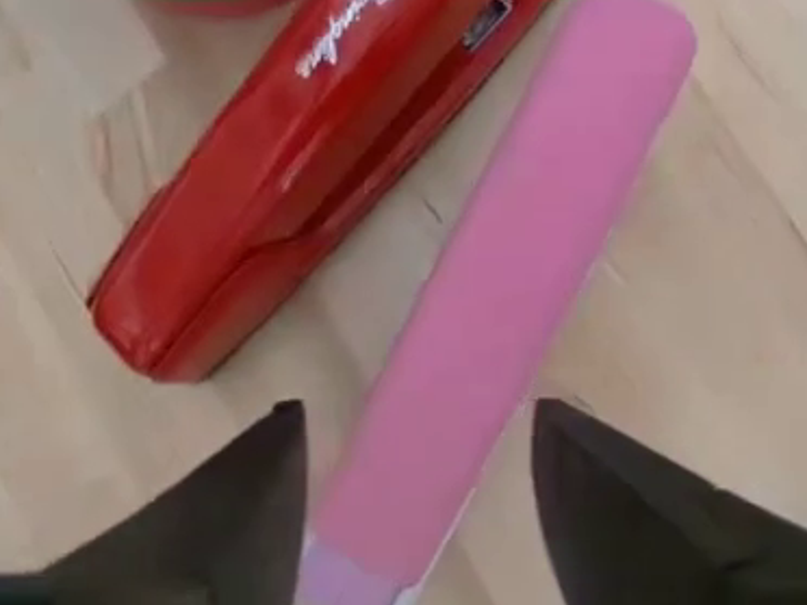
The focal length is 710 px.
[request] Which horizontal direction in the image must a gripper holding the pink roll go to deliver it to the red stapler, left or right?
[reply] left
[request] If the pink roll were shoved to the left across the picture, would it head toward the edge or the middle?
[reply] the middle
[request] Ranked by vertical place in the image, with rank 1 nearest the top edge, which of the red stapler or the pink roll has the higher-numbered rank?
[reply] the pink roll
